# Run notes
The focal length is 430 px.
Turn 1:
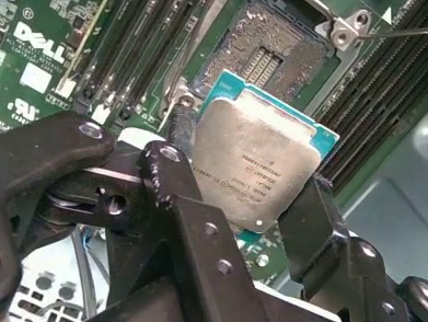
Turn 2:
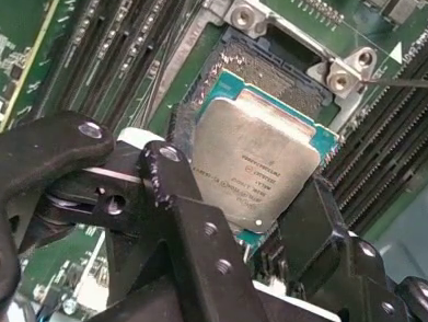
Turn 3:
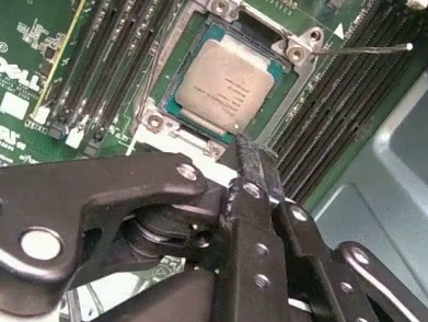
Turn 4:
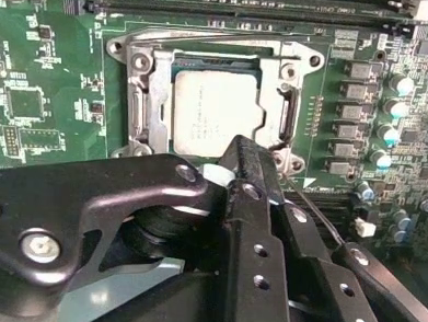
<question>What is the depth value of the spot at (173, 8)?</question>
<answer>It's roughly 20.0 centimetres from the lens.</answer>
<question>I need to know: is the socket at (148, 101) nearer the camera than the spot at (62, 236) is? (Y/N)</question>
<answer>N</answer>
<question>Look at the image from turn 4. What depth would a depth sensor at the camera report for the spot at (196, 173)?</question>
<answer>Around 11.7 centimetres.</answer>
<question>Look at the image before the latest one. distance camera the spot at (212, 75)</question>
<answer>I'd estimate 23.3 centimetres.</answer>
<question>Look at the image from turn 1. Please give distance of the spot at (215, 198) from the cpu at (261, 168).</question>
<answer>Estimated: 1.9 centimetres.</answer>
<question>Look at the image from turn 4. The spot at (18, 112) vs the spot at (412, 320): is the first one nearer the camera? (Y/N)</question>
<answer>N</answer>
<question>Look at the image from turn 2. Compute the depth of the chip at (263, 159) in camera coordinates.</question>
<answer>The depth is 14.2 centimetres.</answer>
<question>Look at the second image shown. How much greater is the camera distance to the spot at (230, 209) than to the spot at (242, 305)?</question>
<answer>8.0 centimetres, approximately.</answer>
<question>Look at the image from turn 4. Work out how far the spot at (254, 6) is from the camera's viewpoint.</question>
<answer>Looks like 20.1 centimetres.</answer>
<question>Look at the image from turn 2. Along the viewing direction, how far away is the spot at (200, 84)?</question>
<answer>Approximately 17.7 centimetres.</answer>
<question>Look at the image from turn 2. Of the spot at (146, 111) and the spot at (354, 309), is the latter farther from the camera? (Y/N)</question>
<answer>N</answer>
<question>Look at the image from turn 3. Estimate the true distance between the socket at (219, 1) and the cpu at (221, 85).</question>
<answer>It comes to 4.2 centimetres.</answer>
